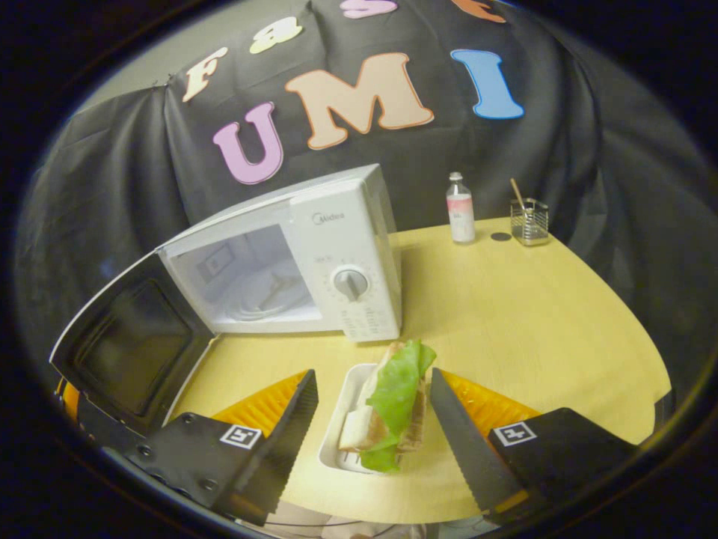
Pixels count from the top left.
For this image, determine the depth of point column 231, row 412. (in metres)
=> 0.082
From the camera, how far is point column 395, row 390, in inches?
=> 5.2
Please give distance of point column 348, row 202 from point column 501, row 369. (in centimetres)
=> 26.9
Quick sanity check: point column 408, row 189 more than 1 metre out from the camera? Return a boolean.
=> False
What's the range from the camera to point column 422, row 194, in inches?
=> 24.4
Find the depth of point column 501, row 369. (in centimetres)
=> 21.9
